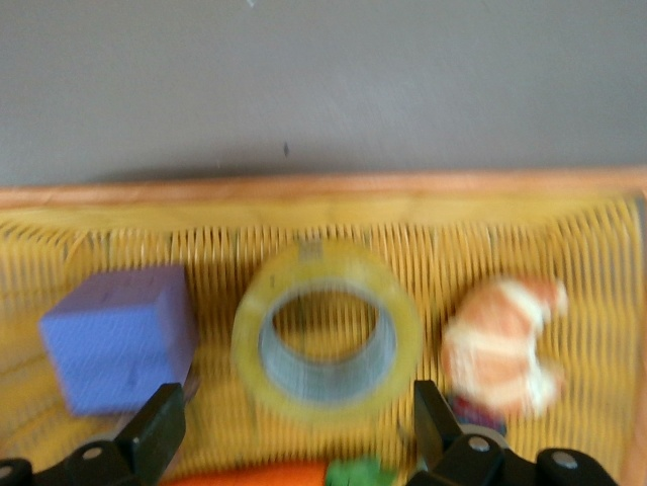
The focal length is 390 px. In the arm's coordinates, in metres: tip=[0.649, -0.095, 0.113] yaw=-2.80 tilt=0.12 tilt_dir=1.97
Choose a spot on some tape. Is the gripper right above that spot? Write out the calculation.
Tape: pixel (347, 390)
Where the gripper would land: (307, 293)
Gap right in the picture ~ 0.025 m
Gap up in the picture ~ -0.051 m
Picture right, in the arm's axes = (cos(yaw), sin(yaw)) = (cos(-2.80), sin(-2.80)) = (-0.942, -0.335)
Picture up, in the arm's axes = (-sin(yaw), cos(yaw)) = (0.335, -0.942)
Move = gap right * picture right + gap up * picture up = 0.025 * (-0.942, -0.335) + (-0.051) * (0.335, -0.942) = (-0.041, 0.040) m
Target = tip + move = (0.649, -0.095) + (-0.041, 0.040) = (0.608, -0.055) m
Distance to move = sqrt((-0.041)**2 + 0.040**2) = 0.057 m
Lined up (within 0.02 m)? 0.057 >= 0.02, so no
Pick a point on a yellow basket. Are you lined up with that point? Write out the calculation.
Yellow basket: pixel (448, 230)
Where the gripper would land: (307, 293)
Gap right in the picture ~ 0.094 m
Gap up in the picture ~ 0.044 m
Picture right, in the arm's axes = (cos(yaw), sin(yaw)) = (cos(-2.80), sin(-2.80)) = (-0.942, -0.335)
Picture up, in the arm's axes = (-sin(yaw), cos(yaw)) = (0.335, -0.942)
Move = gap right * picture right + gap up * picture up = 0.094 * (-0.942, -0.335) + 0.044 * (0.335, -0.942) = (-0.074, -0.073) m
Target = tip + move = (0.649, -0.095) + (-0.074, -0.073) = (0.575, -0.168) m
Distance to move = sqrt((-0.074)**2 + (-0.073)**2) = 0.104 m
Lined up (within 0.02 m)? 0.104 >= 0.02, so no
